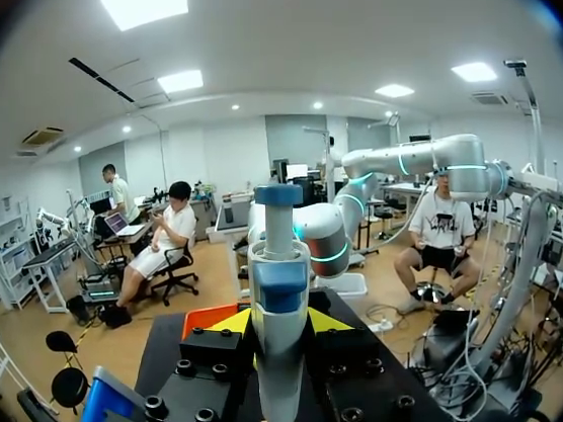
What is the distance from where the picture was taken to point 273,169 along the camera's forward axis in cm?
540.3

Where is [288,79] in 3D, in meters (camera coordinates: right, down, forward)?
(0.116, -2.156, 3.035)

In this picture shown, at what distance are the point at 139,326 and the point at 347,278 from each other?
6.613 ft

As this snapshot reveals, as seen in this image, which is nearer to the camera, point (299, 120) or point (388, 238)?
point (388, 238)

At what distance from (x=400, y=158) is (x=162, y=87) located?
3027 mm

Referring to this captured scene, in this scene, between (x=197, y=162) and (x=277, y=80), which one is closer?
(x=277, y=80)

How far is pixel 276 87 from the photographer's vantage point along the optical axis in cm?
339.5

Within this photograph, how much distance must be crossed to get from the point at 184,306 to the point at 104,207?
4.039m

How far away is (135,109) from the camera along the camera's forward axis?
2.765 m

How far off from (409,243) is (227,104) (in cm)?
400.8

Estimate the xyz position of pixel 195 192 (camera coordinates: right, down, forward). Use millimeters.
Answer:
(-1596, -362, 3806)

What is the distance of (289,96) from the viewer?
3672 millimetres

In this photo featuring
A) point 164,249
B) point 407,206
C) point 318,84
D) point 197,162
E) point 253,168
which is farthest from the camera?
point 253,168

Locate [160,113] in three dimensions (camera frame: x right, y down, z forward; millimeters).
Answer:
(-2195, -1848, 3220)

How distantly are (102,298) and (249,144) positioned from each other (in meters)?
4.504

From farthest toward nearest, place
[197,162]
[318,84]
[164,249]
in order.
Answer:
[197,162]
[318,84]
[164,249]

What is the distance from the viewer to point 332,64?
2.478 metres

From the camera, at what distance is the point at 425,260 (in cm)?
143.9

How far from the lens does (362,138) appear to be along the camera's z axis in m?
5.887

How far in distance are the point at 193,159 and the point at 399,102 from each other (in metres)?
5.050

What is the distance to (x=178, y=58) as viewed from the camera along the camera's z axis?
1.751 meters

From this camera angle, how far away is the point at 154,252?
1831mm

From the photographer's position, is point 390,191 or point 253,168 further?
point 253,168
